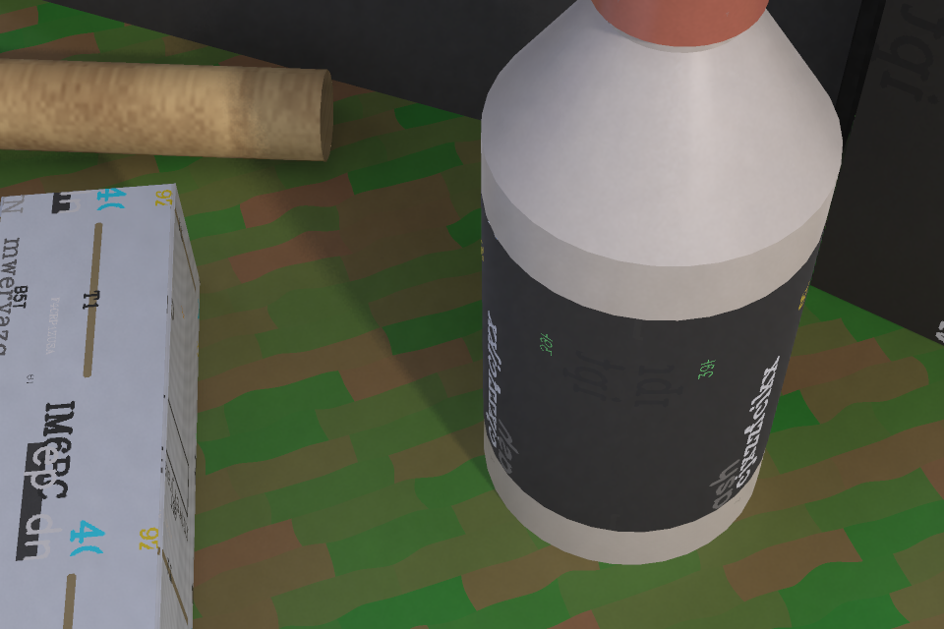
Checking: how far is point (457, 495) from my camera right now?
34.8 centimetres.
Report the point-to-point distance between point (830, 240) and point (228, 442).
15.5 centimetres.
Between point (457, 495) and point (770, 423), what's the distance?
7.5 centimetres.
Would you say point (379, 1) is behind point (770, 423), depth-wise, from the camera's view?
Yes.
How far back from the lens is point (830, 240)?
36.9 centimetres.
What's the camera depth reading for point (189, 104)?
39.6 centimetres.
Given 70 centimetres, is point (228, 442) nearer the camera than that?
Yes.
